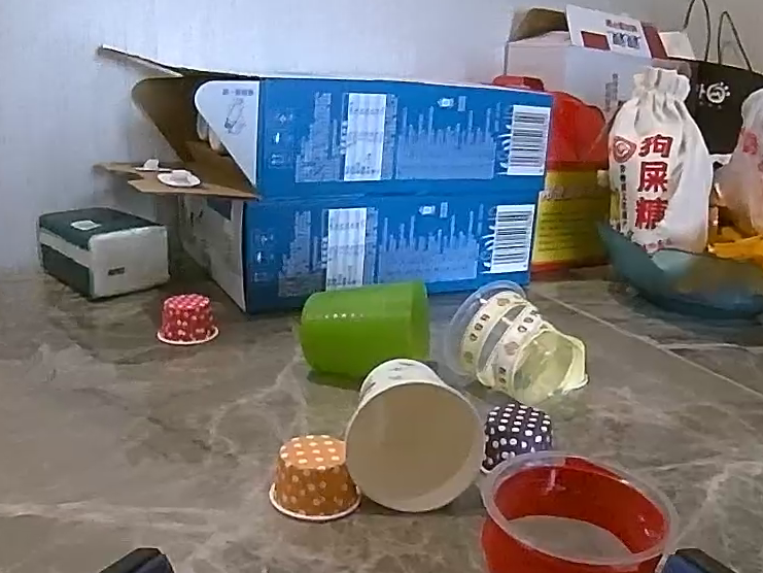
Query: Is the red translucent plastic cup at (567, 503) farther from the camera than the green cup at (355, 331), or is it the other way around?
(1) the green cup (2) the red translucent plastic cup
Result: (1)
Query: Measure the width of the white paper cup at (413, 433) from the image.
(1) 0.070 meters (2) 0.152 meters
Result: (1)
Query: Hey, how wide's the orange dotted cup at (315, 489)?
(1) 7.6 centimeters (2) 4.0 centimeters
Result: (2)
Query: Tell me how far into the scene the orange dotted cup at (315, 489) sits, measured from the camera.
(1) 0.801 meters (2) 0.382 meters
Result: (2)
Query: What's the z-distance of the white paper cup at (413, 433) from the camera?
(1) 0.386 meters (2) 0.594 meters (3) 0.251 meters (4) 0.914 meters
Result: (1)
